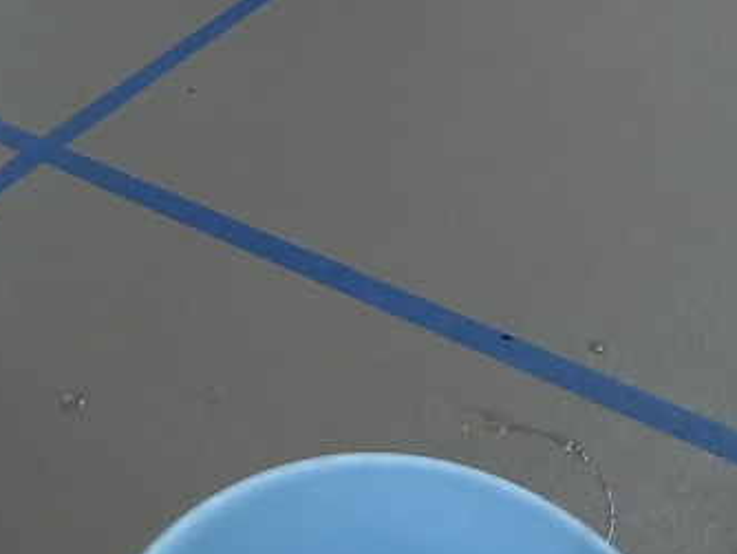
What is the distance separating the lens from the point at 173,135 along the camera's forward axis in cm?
34.7

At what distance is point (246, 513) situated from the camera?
0.143 m

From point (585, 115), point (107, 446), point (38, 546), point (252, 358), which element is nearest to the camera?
point (38, 546)

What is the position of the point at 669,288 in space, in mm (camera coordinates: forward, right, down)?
(299, 84, 3)

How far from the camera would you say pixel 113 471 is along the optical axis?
0.243 meters

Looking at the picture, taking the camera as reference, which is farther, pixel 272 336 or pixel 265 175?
pixel 265 175

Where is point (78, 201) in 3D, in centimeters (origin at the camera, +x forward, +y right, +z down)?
(31.9, -9.3, -2.4)

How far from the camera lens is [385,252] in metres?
0.306

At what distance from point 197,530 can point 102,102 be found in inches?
9.94

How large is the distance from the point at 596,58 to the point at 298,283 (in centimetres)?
16.4

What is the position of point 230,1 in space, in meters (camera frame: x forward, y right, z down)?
(0.418, -0.057, -0.114)

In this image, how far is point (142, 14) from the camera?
0.409 metres

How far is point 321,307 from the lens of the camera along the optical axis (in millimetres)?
288

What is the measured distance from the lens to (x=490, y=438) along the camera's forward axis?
25.7 centimetres

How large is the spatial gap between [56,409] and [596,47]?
248mm

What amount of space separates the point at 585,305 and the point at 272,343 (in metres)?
0.088

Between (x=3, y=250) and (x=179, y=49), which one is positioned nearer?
(x=3, y=250)

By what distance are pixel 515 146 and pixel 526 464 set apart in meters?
0.132

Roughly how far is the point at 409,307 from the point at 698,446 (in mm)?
81

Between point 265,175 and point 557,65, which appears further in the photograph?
point 557,65

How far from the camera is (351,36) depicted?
398 mm

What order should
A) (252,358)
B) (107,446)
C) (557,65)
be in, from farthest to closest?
(557,65), (252,358), (107,446)

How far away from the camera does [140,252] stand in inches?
11.89
